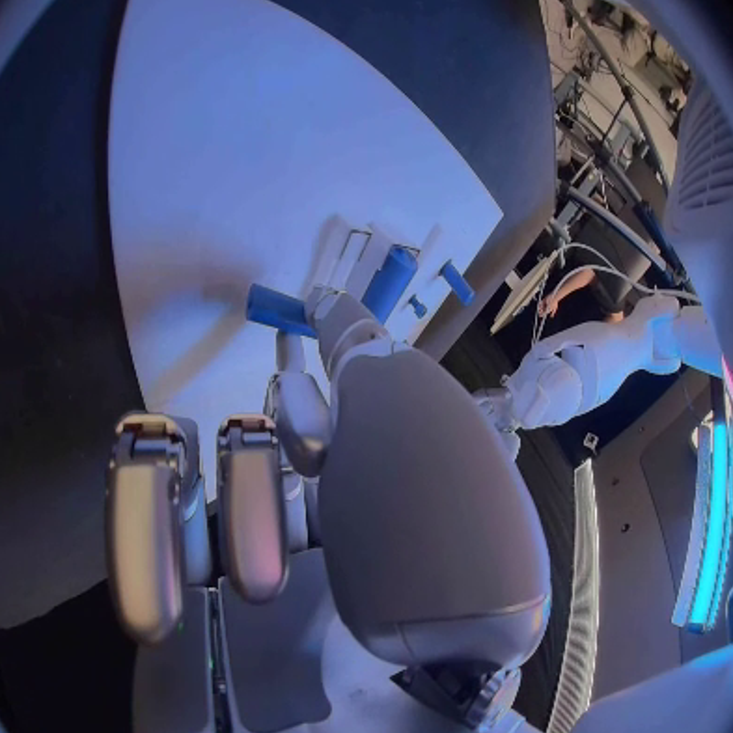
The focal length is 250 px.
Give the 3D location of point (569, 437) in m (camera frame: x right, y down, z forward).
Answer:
(2.339, 0.580, 2.307)

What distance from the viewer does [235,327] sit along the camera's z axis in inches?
5.51

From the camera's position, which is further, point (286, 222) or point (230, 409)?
point (230, 409)

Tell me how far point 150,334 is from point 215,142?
0.08 metres

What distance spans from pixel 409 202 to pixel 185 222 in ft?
0.48

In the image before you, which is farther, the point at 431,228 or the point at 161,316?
the point at 431,228

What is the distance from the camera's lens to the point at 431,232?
0.22 meters

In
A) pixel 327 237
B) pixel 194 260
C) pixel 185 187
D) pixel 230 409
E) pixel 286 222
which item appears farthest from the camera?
pixel 230 409

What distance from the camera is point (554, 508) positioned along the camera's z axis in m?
1.67

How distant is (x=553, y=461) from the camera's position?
6.678 feet

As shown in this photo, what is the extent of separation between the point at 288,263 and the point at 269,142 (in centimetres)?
6.0

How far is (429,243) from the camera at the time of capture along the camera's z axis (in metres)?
0.23

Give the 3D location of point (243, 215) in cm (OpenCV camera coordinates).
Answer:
(-5.4, -5.6, 9.9)

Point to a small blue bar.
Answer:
[282, 308]

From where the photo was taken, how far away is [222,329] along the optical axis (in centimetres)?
13.3

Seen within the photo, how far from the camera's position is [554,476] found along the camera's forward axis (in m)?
1.91

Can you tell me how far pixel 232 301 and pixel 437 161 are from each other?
0.16 m

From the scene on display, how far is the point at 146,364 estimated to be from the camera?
103 mm
